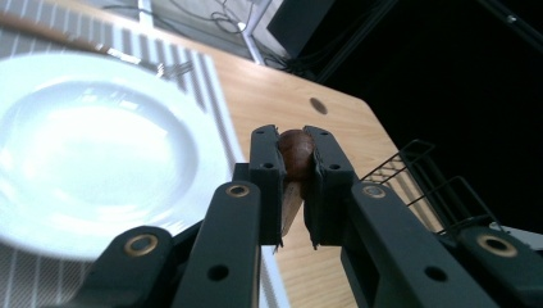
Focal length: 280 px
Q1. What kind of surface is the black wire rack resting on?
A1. A light wooden tabletop

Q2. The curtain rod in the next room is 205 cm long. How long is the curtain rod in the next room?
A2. The curtain rod is 205 cm long.

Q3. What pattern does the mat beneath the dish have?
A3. Stripes

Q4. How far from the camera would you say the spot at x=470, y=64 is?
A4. 1.182 m

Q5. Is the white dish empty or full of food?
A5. Empty

